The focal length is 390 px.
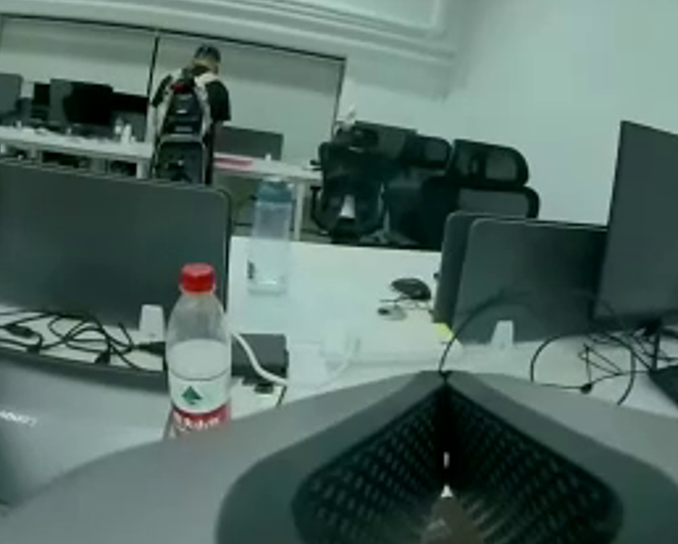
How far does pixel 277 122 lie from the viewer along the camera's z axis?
3.60 meters

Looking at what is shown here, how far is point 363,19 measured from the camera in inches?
105.60

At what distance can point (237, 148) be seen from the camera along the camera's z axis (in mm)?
3388

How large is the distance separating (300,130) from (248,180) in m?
0.68

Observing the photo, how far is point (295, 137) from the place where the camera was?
3.66m

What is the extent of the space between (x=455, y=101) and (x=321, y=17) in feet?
4.58

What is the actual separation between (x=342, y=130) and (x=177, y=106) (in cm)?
109.3

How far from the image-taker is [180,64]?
336.1 cm

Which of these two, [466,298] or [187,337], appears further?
[466,298]

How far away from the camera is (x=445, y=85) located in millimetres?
3417

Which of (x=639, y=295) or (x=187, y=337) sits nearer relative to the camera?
(x=187, y=337)

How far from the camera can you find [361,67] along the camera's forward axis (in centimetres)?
335.0

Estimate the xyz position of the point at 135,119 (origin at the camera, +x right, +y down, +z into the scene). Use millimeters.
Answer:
(-1857, -1251, 3301)

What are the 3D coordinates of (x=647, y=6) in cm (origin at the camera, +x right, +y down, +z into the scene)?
(131.3, -112.3, 111.2)

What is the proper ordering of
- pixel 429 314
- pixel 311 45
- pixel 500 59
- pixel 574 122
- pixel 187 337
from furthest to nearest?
pixel 311 45
pixel 500 59
pixel 574 122
pixel 429 314
pixel 187 337

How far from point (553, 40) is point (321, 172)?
1833mm

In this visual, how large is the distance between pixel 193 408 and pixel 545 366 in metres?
0.58

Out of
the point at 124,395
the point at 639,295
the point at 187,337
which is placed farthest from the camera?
the point at 639,295

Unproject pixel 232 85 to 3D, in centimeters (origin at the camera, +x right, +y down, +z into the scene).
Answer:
(-105.4, -167.6, 346.2)

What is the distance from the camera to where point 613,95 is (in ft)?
4.62

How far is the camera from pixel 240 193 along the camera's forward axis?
3745mm

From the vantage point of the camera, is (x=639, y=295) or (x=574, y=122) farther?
(x=574, y=122)

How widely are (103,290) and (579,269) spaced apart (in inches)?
33.81
